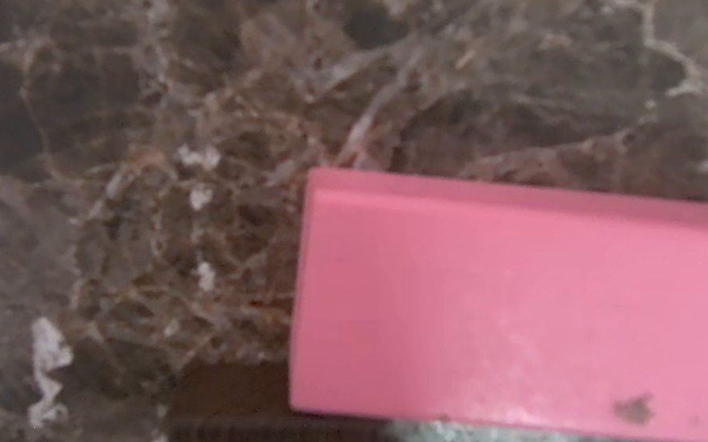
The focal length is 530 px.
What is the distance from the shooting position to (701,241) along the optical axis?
70 mm

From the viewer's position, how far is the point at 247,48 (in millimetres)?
71

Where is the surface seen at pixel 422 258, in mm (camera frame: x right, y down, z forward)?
(8, 4, 66)

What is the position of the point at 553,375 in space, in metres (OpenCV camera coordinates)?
(0.025, 0.019, 0.073)

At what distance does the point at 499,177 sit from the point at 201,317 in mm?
49

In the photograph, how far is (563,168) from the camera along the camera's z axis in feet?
0.27

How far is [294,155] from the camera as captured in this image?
76 mm

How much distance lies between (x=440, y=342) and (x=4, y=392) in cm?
7.0

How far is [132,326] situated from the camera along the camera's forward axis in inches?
3.15

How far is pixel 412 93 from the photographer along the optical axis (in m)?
0.08

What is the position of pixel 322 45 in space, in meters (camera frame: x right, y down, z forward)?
(-0.005, -0.022, 0.072)

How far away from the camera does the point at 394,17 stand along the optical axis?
73 mm

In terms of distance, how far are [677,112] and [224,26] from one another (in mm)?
63

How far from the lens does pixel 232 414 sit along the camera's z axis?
7.0 centimetres

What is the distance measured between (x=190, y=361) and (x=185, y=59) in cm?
4.4

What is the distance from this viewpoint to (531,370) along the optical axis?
7.2 cm

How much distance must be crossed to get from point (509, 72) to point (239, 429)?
58mm

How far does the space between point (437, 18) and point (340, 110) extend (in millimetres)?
17
